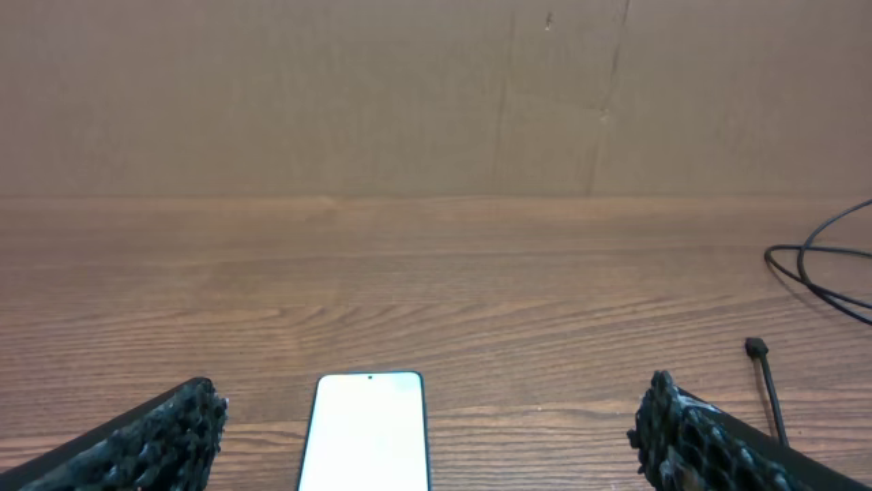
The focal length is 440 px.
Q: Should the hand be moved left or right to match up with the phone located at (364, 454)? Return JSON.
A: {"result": "left"}
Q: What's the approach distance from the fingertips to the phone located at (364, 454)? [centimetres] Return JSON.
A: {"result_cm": 11.1}
